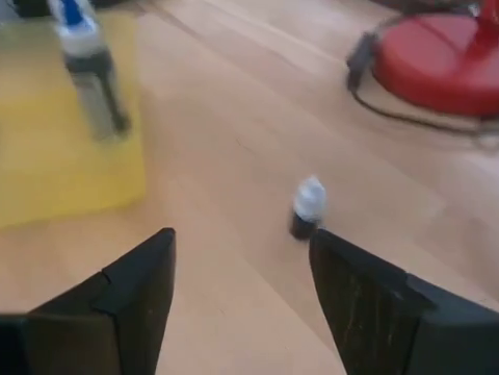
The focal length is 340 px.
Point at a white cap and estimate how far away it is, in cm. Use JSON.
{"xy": [312, 194], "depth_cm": 19.1}
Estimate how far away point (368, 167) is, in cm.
26.1
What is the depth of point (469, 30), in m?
0.331
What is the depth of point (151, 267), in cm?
7.3
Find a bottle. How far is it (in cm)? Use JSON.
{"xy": [89, 64], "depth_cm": 22.9}
